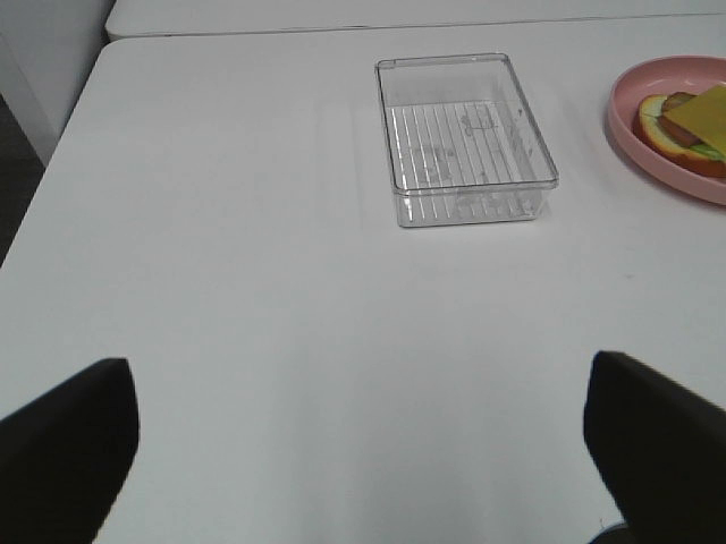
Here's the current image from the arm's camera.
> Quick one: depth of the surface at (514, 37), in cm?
67.4 cm
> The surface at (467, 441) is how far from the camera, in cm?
35.8 cm
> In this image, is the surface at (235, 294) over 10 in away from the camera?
Yes
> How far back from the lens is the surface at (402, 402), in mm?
376 mm
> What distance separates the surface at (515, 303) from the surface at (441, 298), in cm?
5.6 cm
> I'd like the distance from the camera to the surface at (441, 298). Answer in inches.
17.0 in
